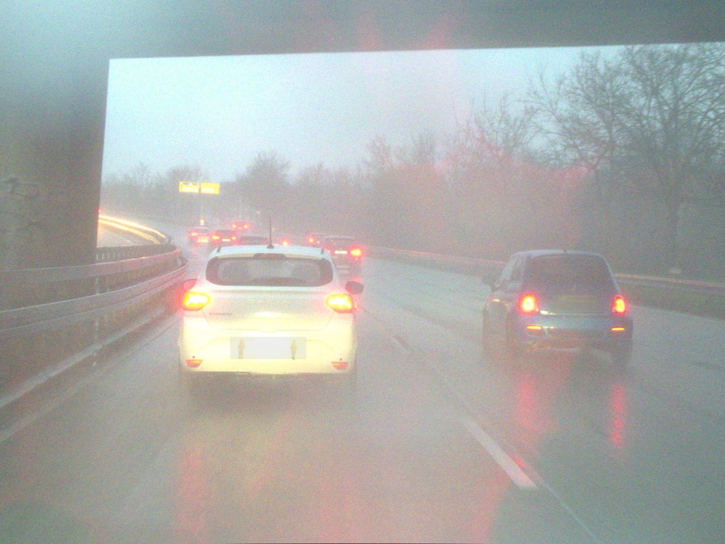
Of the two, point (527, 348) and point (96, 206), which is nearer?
point (527, 348)

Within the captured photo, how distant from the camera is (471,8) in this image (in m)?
21.4

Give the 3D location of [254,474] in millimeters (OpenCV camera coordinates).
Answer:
(-951, 1770, 13643)

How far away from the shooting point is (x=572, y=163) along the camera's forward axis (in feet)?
62.6

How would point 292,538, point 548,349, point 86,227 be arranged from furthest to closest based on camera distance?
point 86,227 → point 548,349 → point 292,538

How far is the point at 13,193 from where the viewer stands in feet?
76.3

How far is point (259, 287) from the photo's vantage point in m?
13.6

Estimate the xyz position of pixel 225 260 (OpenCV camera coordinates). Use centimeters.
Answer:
(-122, -10, 1381)

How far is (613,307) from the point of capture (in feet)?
62.9

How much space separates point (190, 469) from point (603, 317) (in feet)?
24.0

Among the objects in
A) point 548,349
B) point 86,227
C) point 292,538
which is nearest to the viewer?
point 292,538

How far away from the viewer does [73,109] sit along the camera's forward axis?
924 inches

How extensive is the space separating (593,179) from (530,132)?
958 millimetres

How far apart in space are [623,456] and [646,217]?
2.95 meters

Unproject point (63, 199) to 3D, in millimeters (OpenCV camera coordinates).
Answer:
(-4524, -1091, 23441)

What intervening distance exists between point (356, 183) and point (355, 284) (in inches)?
35.3

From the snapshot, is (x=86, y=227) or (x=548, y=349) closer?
(x=548, y=349)

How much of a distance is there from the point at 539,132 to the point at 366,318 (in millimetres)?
6204

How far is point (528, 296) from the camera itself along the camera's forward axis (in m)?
19.3

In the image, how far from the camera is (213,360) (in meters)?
13.6

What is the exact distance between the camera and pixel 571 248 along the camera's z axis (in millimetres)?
19213

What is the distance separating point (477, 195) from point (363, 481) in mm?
6317

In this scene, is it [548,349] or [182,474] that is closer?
[182,474]
